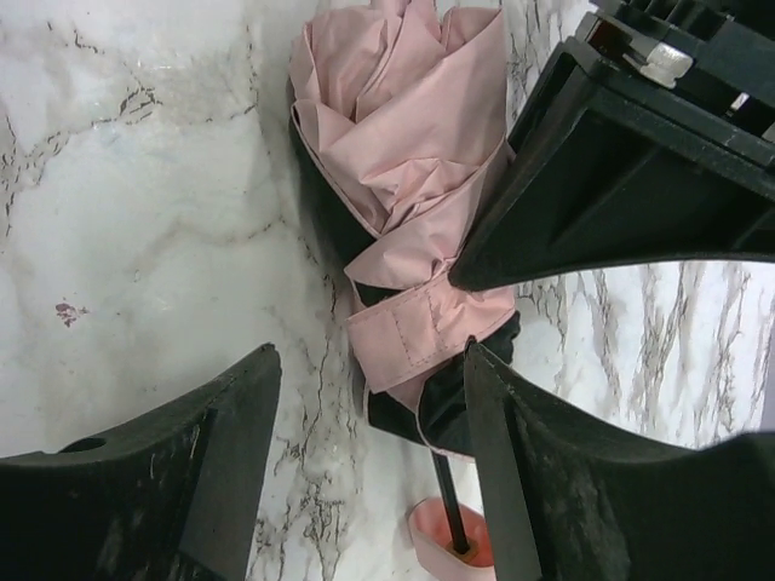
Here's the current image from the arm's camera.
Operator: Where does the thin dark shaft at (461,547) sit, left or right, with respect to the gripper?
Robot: right
